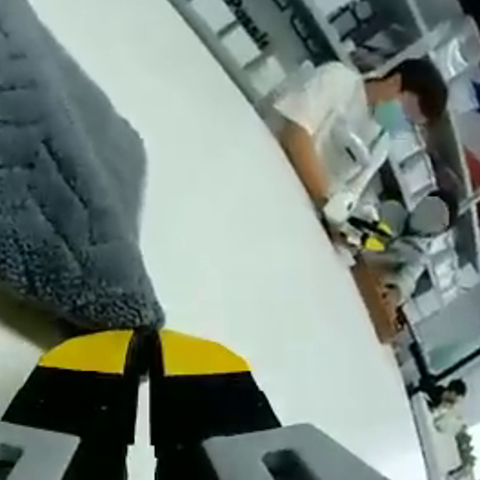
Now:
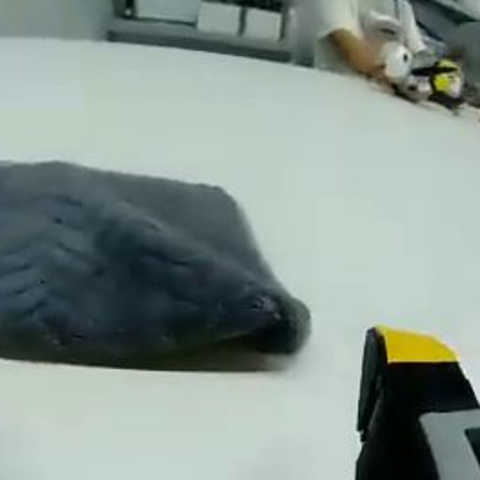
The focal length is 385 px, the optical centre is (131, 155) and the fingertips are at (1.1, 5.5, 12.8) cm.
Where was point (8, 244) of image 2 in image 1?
out of view
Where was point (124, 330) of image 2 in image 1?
out of view
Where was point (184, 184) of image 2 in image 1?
[111, 106]
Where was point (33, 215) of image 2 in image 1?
out of view
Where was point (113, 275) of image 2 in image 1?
out of view
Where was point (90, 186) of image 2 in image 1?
[27, 24]
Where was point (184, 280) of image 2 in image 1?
[79, 221]
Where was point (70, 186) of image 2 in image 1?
[7, 8]
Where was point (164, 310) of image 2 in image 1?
[37, 237]
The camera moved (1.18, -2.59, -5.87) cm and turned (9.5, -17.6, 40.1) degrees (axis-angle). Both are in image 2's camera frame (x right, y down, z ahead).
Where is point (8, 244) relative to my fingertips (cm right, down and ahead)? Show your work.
In image 1: out of view, so can't triangulate
Depth by eye: about 20.6 cm
Right of the camera: about -7.0 cm
Down from the camera: about 5.1 cm
Offset = (right, down, depth) - fingertips = (-7.0, 5.1, 20.6) - (1.1, 5.5, 12.8) = (-8.1, -0.4, 7.8) cm
Would closing now pinch that exact spot? no
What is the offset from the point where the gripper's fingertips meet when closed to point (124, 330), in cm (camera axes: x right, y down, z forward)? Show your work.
In image 1: out of view, so can't triangulate
Depth by eye: about 15.3 cm
Right of the camera: about -0.3 cm
Down from the camera: about 7.5 cm
Offset = (right, down, depth) - fingertips = (-0.3, 7.5, 15.3) - (1.1, 5.5, 12.8) = (-1.4, 2.0, 2.5) cm
Would closing now pinch that exact spot? no
